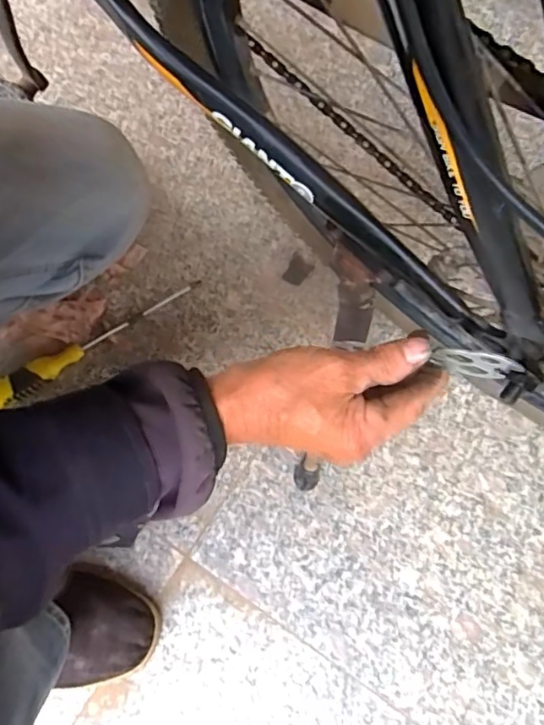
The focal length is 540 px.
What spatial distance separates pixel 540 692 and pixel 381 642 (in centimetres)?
15.7

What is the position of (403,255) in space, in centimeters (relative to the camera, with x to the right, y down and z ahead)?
(7.3, -6.0, 30.4)

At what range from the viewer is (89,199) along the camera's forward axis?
41.6cm

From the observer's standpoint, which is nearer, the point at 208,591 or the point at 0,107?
the point at 0,107

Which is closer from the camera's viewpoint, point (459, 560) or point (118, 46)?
point (459, 560)

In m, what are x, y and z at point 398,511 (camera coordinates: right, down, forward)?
(0.130, 0.154, 0.561)

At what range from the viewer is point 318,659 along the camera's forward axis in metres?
0.53

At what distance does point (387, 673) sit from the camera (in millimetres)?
527

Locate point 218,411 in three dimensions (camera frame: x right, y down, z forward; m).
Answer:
(-0.030, 0.028, 0.305)

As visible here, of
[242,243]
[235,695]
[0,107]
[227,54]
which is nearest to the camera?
[227,54]

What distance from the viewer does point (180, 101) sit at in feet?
2.15

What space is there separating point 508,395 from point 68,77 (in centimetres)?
63.9

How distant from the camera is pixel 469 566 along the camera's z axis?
0.55m

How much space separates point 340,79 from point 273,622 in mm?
622

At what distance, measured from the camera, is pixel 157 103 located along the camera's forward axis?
0.66 meters

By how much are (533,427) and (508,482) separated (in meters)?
0.07

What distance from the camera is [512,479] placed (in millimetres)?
568

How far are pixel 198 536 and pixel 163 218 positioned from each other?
35.4 cm

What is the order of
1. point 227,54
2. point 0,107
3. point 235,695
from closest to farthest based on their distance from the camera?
1. point 227,54
2. point 0,107
3. point 235,695

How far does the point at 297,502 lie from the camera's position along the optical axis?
0.56 meters

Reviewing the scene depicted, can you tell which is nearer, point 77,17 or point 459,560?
point 459,560

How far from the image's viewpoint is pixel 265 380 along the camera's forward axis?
30.9 centimetres

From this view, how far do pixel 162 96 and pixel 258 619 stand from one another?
0.60 meters
